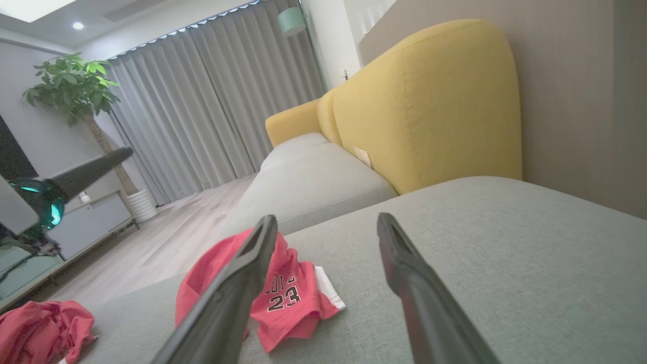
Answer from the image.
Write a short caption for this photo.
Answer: A robot gripper reaches toward red clothing on a sofa in a living room.
Is the surface at (291, 100) nearer the camera than the potted plant at (71, 90), or is it the reverse? Tell me briefly.
Answer: That's the potted plant at (71, 90).
Estimate the true distance between the surface at (336, 32) and the potted plant at (71, 90). Tell me briefly.
Answer: The distance is about 2.80 m.
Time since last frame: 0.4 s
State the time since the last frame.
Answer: 0.4 s
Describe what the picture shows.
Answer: Two dark gripper fingers are over a grey sofa with yellow backrests and crumpled red clothing on the seat, with a tall potted plant and grey curtains in the background.
Would you say the surface at (325, 115) lies more than 4 m from where the camera is?
Answer: Nope
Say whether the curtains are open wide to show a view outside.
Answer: No, the curtains are drawn closed.
